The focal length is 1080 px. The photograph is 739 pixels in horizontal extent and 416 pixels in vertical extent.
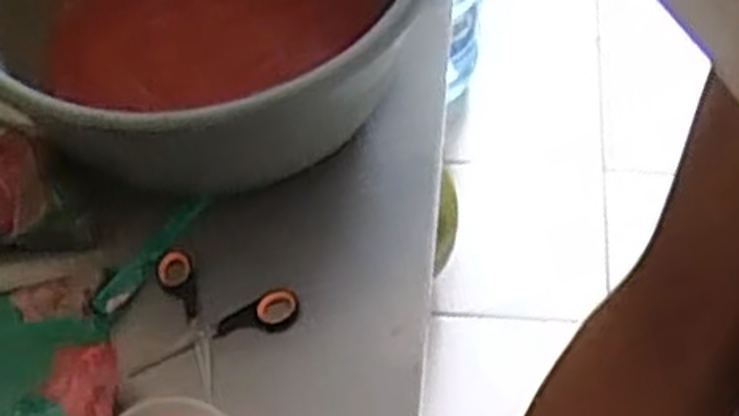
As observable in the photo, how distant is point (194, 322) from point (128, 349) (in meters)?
0.054

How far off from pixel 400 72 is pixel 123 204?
0.249 metres

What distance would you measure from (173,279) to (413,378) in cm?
20.5

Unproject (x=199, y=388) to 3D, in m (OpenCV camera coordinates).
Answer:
(-0.127, 0.134, 0.796)

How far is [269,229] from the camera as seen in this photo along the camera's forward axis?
873 millimetres

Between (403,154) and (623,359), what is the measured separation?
469 millimetres

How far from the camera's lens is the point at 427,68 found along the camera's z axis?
898 mm

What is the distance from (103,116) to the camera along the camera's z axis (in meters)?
0.740

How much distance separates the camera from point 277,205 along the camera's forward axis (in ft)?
2.893

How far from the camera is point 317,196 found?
2.926ft

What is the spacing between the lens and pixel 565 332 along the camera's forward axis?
6.137ft

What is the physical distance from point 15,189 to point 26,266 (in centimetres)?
6.7

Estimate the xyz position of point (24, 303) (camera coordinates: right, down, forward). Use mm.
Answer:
(-262, 72, 812)

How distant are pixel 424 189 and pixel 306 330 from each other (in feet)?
0.551

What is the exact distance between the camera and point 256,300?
836mm

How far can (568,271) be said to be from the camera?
1.962 m

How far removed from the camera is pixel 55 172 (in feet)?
2.840

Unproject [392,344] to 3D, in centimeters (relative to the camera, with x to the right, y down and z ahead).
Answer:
(1.8, 10.5, 82.9)
